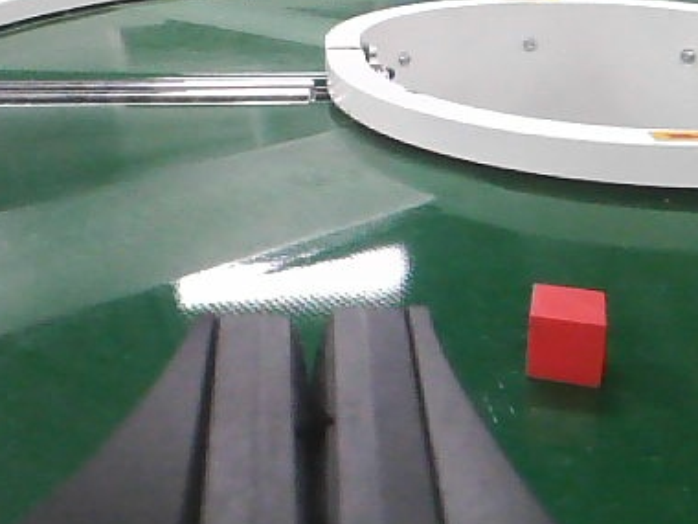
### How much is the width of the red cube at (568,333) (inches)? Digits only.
1.4

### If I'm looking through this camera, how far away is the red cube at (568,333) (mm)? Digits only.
445

